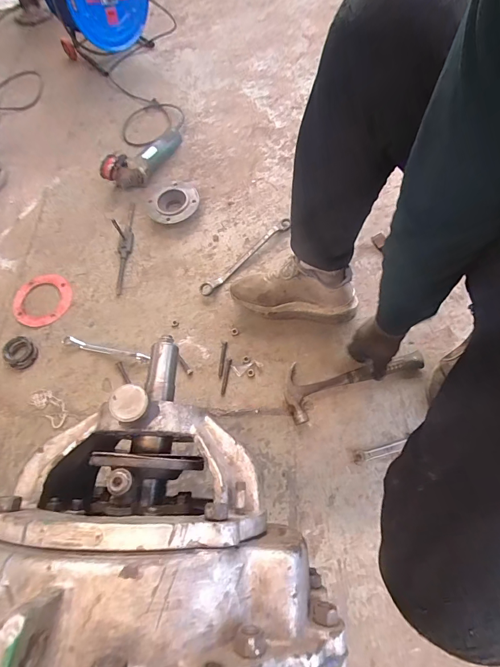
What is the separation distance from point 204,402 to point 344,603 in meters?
0.455

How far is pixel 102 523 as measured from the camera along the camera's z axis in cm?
30.2

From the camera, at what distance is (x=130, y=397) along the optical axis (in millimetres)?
380

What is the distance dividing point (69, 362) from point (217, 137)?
82.1 centimetres

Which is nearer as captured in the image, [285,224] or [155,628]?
[155,628]

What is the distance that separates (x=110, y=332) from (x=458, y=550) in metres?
0.782

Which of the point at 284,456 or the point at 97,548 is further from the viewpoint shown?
the point at 284,456

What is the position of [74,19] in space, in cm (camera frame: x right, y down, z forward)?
(-58.3, -104.2, 108.4)

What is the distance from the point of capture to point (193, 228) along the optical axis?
3.063 feet

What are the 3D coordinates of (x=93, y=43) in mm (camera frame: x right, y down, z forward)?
(-565, -1050, 1182)

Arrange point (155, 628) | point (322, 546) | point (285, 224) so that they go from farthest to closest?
point (285, 224) → point (322, 546) → point (155, 628)

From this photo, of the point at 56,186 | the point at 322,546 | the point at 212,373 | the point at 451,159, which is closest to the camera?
the point at 451,159

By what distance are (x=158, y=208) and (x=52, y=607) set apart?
0.872m

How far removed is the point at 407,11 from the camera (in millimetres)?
359

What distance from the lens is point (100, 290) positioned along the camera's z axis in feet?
2.877

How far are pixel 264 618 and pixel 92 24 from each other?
5.457ft

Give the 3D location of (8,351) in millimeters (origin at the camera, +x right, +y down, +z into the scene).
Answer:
(-588, 44, 794)

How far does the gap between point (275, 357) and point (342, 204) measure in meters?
0.365

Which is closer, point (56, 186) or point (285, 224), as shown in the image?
point (285, 224)

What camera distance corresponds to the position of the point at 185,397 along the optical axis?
2.442 ft

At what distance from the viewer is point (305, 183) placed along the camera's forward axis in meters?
0.546

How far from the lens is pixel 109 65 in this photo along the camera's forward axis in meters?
1.285

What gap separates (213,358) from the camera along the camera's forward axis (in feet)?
2.568
